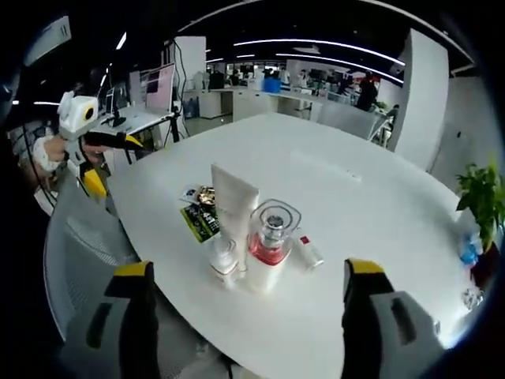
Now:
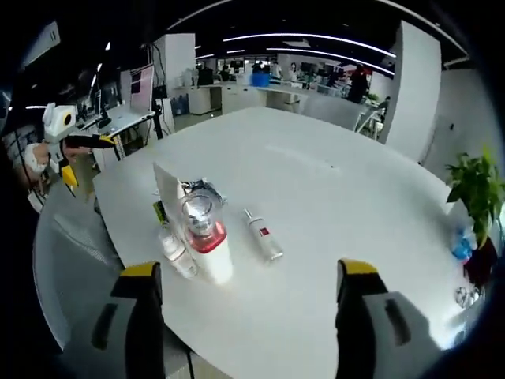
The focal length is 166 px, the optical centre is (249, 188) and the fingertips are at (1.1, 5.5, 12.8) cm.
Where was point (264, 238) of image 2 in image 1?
[305, 247]
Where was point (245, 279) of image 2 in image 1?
[287, 287]
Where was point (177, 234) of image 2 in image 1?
[235, 248]
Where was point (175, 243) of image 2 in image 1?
[231, 256]
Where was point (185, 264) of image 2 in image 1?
[234, 276]
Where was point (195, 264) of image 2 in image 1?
[242, 276]
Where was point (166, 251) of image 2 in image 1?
[220, 264]
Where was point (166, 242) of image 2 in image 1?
[223, 255]
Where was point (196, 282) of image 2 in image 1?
[237, 292]
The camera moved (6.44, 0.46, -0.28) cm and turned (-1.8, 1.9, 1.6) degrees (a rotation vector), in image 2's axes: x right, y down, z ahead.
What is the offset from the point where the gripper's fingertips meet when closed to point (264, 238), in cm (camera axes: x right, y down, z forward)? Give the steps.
Same point in image 1: (305, 247)
Lens distortion: too large to triangulate
Depth ≈ 26.7 cm
Right of the camera ≈ 2.4 cm
Down from the camera ≈ 8.3 cm
From the fingertips = (right, down, depth) - fingertips = (2.4, 8.3, 26.7) - (1.1, 5.5, 12.8) = (1.3, 2.8, 13.9) cm
Between the fingers? no
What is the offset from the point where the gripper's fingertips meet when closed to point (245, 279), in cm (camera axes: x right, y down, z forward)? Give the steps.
Same point in image 1: (287, 287)
Lens distortion: too large to triangulate
Depth ≈ 23.6 cm
Right of the camera ≈ -0.7 cm
Down from the camera ≈ 14.5 cm
From the fingertips = (right, down, depth) - fingertips = (-0.7, 14.5, 23.6) - (1.1, 5.5, 12.8) = (-1.8, 9.0, 10.8) cm
Between the fingers? no
